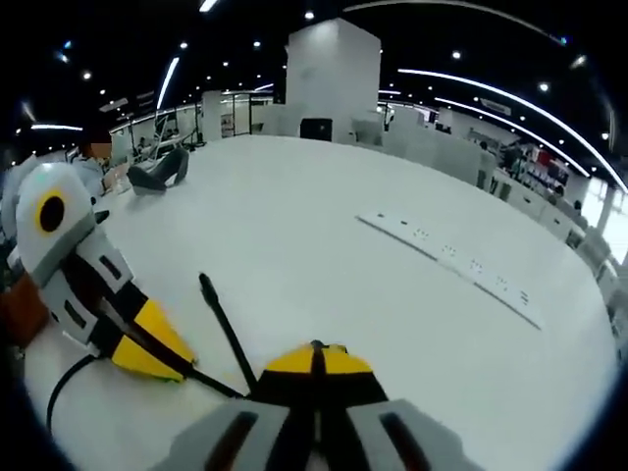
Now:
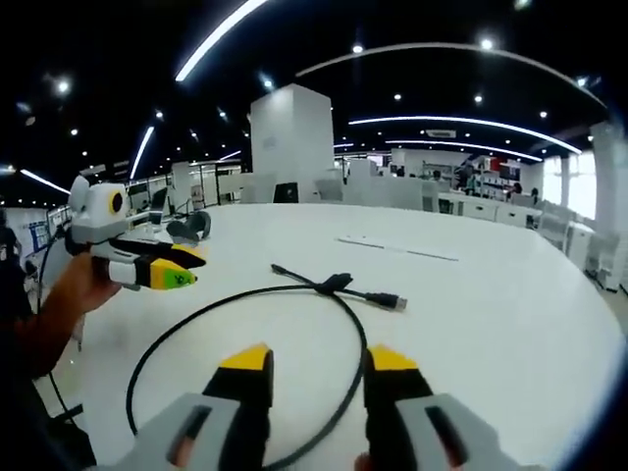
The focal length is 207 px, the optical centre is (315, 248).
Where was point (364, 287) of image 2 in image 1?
hidden
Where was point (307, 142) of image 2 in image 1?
[349, 80]
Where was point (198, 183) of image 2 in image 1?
[230, 111]
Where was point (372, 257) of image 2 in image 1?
[409, 288]
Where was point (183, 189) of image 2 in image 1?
[212, 118]
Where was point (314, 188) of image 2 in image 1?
[350, 129]
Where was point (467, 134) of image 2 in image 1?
[522, 118]
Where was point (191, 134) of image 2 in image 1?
[223, 63]
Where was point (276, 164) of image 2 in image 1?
[311, 98]
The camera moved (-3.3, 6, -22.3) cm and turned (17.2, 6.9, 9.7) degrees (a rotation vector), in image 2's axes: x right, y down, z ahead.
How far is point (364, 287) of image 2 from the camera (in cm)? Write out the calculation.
In image 1: hidden, so can't triangulate
Depth by eye ≈ 29.1 cm
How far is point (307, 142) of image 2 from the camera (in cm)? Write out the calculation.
In image 1: (349, 80)
Lens distortion: too large to triangulate
Depth by eye ≈ 286.3 cm
